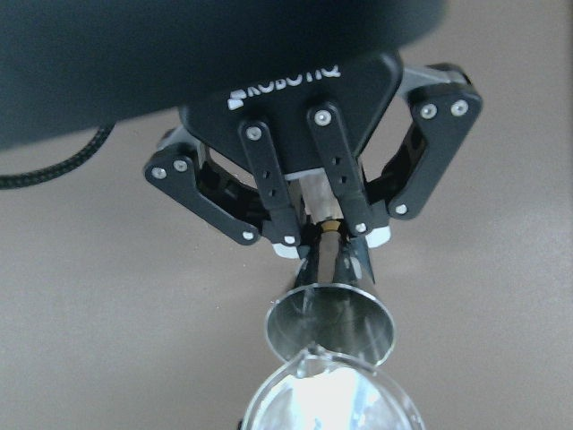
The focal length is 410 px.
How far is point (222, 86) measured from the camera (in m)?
0.057

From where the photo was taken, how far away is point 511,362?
310 mm

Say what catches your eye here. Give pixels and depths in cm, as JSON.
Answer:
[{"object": "grey steel jigger", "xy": [331, 322], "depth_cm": 14.8}]

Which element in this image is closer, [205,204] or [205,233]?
[205,204]

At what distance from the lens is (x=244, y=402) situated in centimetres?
34.1

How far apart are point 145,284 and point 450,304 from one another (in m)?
0.241

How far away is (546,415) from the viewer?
312 mm

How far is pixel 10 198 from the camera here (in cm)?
34.5

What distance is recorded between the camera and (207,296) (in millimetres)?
334

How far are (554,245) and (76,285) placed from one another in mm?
374

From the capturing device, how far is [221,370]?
0.340 metres

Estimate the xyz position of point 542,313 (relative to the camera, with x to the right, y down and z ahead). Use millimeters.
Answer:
(187, 74, 303)

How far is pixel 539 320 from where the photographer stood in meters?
0.304

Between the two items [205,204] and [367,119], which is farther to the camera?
[205,204]

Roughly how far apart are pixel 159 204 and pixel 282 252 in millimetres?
185

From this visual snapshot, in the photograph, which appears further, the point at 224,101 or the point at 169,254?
the point at 169,254

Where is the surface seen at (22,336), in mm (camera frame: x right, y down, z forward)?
(-231, 107, 359)

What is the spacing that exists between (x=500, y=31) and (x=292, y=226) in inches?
9.05
